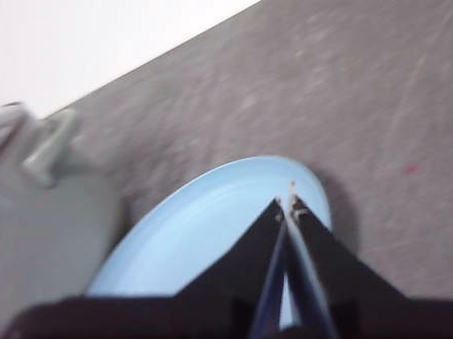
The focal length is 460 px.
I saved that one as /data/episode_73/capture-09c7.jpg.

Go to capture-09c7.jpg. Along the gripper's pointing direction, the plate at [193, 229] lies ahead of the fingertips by 20 cm.
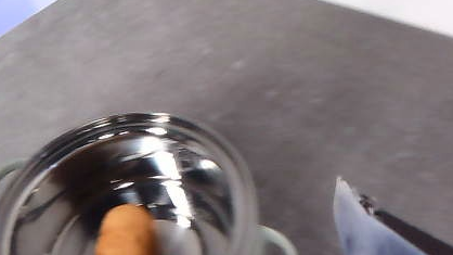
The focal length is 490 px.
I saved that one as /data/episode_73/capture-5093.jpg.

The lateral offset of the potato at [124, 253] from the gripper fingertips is 4 cm to the left.
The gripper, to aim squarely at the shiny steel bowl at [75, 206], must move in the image down.
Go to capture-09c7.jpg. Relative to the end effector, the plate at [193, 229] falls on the left.
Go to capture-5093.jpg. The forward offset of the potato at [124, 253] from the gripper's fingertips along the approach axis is 24 cm.
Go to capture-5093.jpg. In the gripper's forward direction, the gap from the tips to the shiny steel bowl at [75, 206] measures 33 cm.
